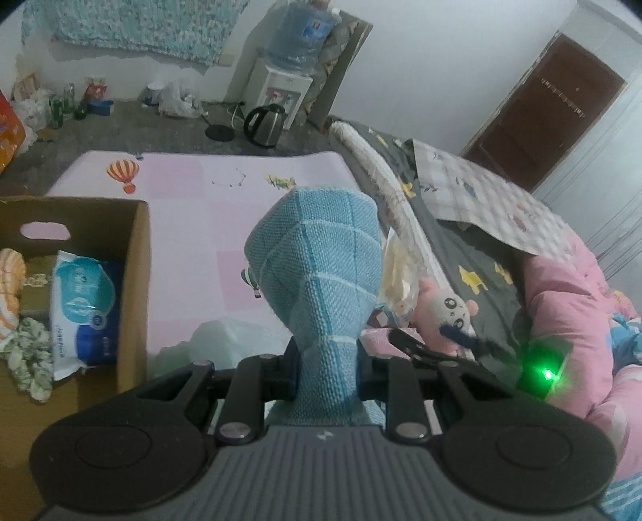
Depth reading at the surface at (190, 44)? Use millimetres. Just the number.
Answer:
1092
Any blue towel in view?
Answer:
yes
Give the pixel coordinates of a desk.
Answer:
no desk visible
